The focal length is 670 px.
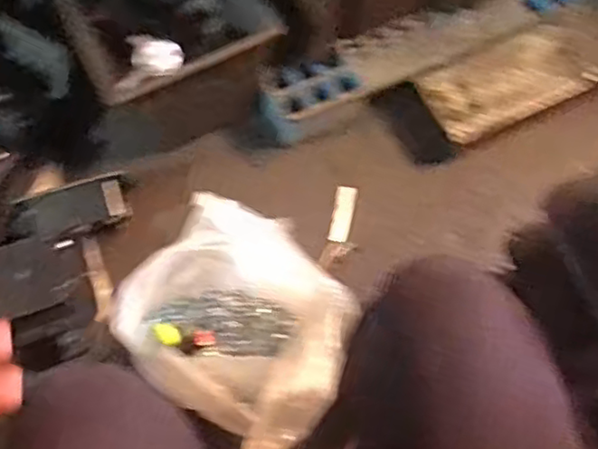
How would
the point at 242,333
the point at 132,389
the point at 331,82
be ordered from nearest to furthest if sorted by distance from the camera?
the point at 132,389
the point at 242,333
the point at 331,82

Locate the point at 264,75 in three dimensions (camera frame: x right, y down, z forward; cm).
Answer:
(-5.2, -22.6, 102.7)

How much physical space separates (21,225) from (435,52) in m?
0.665

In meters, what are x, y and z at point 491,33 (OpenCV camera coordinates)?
(0.308, -0.306, 1.063)

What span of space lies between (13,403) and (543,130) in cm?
86.4

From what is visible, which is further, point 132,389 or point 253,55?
point 253,55

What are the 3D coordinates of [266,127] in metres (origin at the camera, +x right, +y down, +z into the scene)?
(-0.050, -0.152, 1.055)

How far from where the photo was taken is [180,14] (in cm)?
102.0

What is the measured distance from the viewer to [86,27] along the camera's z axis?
3.273 ft

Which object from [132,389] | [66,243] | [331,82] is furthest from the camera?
[331,82]

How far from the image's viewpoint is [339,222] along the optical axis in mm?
1013

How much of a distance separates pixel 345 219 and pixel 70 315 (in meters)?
0.407

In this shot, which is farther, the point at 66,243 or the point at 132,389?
the point at 66,243

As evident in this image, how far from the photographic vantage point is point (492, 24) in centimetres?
106.6

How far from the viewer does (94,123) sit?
1.072 m

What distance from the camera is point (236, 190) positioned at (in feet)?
3.508

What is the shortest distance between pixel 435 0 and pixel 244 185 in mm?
416

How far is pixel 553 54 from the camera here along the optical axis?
3.458ft

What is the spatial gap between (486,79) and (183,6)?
1.560ft

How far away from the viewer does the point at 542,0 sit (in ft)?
3.514

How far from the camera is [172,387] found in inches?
21.57

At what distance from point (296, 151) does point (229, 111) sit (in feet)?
0.398

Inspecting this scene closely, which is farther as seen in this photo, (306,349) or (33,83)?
(33,83)
